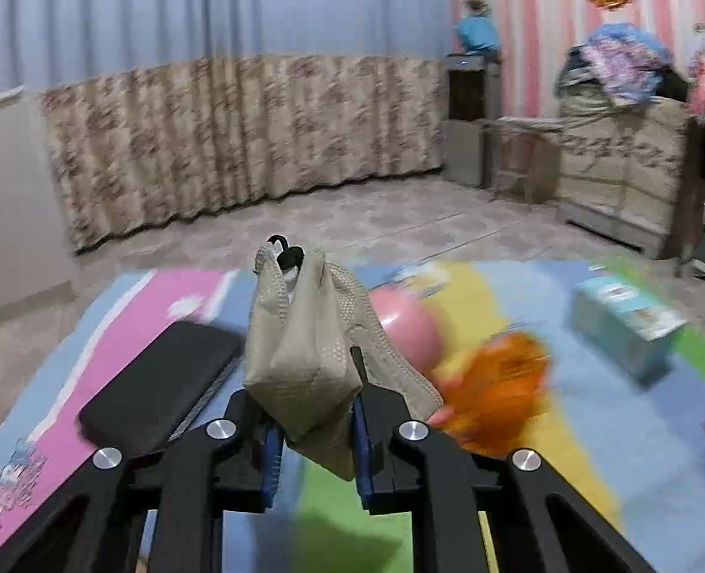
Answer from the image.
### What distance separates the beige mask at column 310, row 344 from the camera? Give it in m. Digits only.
0.08

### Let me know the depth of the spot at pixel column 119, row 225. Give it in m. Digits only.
1.81

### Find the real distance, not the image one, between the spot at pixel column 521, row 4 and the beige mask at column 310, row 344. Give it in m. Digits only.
3.06

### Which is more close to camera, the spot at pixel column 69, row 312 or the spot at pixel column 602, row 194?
spot at pixel column 69, row 312

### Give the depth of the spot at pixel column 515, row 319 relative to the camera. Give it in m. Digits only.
0.35

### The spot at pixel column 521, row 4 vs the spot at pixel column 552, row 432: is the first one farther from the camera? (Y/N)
Y

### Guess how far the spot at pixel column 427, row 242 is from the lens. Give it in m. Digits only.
1.75

